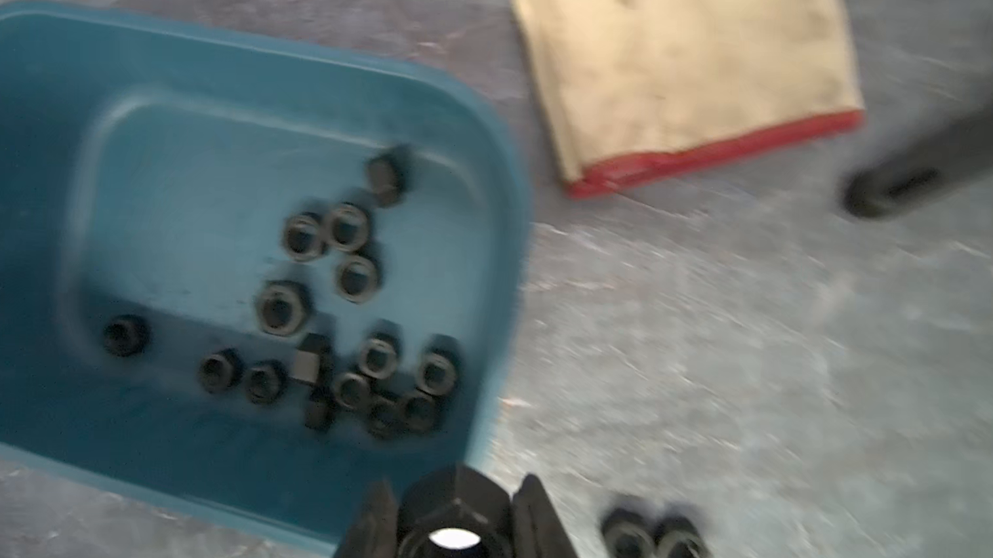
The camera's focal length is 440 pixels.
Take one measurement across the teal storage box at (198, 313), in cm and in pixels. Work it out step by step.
Real span ≈ 17.0 cm
Opposite edges: (163, 506), (251, 35)
Span in pixels = √((251 - 163)² + (506 - 35)²) = 479 px
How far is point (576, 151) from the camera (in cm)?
19.3
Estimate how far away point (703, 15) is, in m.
0.18
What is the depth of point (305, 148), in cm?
21.7
